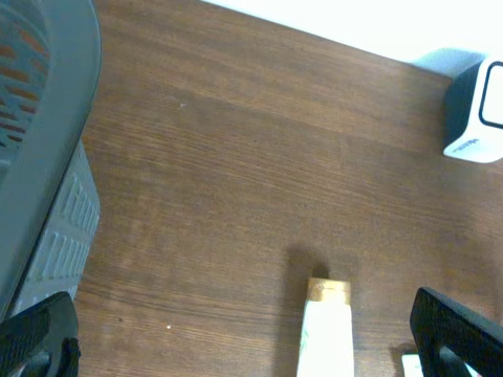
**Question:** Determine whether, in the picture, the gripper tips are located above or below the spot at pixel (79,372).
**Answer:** above

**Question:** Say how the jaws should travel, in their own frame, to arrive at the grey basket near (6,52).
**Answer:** left 14.5 cm, up 5.7 cm, forward 14.8 cm

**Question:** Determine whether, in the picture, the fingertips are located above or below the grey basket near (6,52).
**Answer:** below

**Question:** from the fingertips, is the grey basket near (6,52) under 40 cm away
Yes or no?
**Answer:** yes

